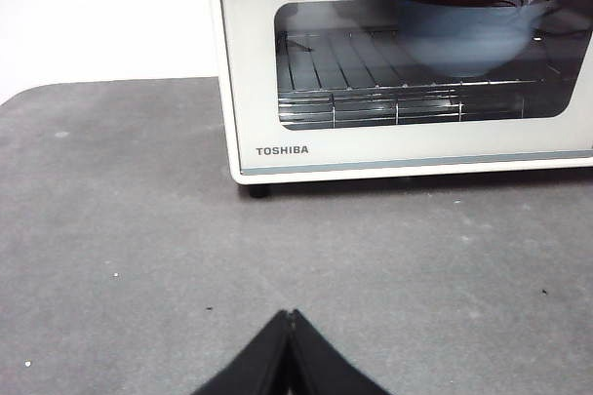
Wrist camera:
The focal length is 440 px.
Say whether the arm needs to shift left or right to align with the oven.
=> Right
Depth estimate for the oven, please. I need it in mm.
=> 324 mm
